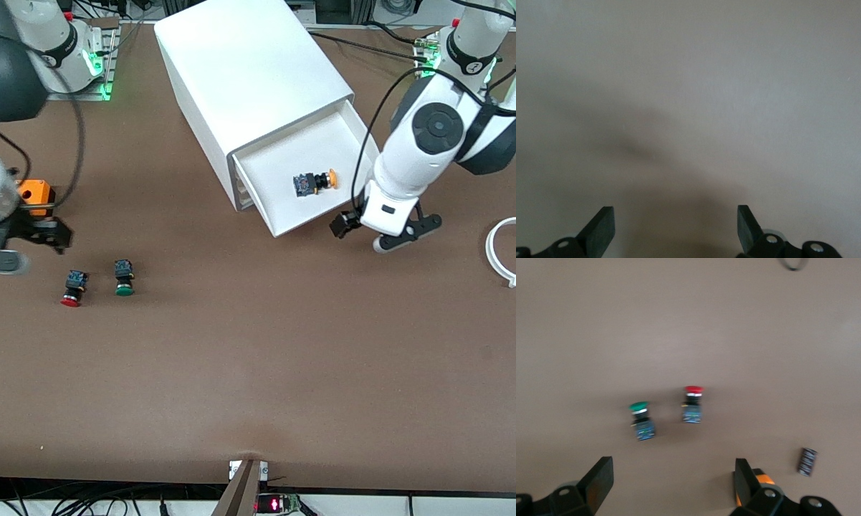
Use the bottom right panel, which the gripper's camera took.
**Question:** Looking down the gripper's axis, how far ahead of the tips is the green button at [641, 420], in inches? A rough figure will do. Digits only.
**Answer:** 11

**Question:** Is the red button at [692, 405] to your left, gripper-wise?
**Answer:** no

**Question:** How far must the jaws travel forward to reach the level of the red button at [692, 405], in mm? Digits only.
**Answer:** 283

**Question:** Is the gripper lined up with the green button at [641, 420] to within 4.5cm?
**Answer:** no

